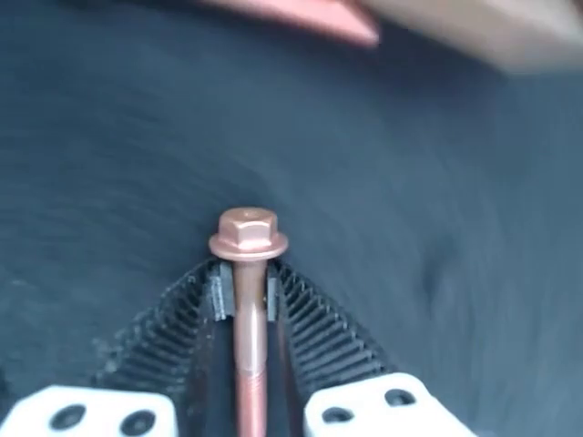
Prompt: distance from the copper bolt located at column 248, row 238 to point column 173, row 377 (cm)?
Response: 3.9 centimetres.

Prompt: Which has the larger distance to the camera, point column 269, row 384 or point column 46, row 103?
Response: Point column 269, row 384.

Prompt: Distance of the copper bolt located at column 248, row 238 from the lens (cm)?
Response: 10.8 centimetres.

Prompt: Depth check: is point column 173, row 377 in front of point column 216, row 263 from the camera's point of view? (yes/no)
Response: Yes.

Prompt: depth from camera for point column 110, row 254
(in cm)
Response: 11.2 centimetres.

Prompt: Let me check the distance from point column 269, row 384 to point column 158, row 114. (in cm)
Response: 8.5 centimetres.

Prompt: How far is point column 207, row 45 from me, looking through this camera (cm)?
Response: 10.2 centimetres.

